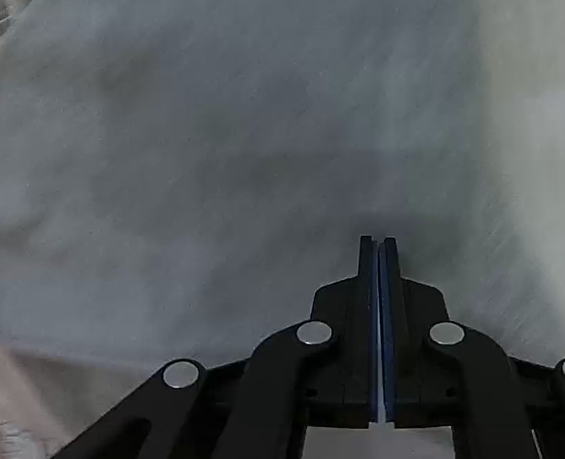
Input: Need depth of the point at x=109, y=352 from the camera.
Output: 19.3 cm
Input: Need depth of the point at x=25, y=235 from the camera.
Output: 17.9 cm
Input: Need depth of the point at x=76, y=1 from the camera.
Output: 11.4 cm
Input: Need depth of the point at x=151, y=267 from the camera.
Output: 15.3 cm
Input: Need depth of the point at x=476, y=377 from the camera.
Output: 6.5 cm
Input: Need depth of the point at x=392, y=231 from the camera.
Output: 11.5 cm
